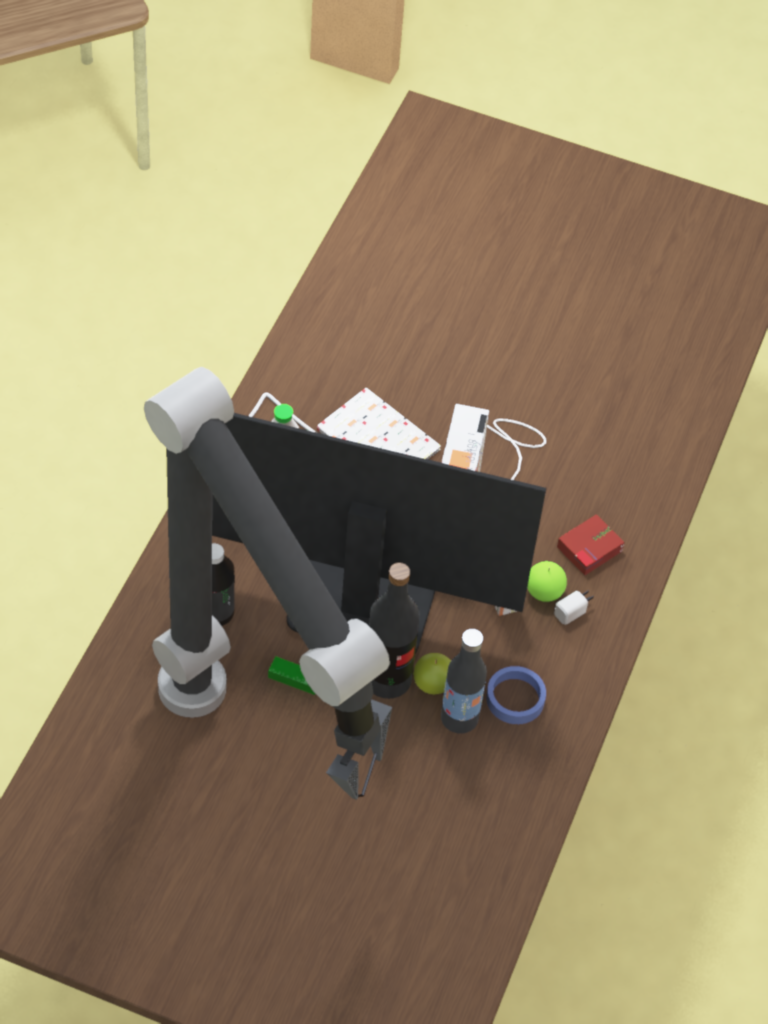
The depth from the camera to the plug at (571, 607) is 3.64 m.
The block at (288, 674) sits 3.55 m from the camera.
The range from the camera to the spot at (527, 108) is 5.39 m.
